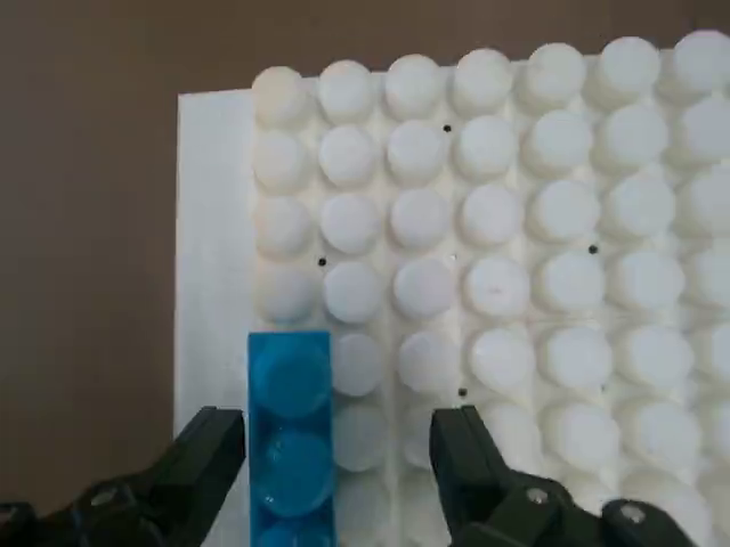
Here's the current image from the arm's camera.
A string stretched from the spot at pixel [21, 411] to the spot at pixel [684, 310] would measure 13.0 inches.
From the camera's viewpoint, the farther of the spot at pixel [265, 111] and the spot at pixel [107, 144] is the spot at pixel [107, 144].
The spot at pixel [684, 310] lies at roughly 7.5 inches from the camera.
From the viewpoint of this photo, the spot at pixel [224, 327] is 8.6 inches away.
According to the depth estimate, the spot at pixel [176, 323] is 8.8 inches from the camera.
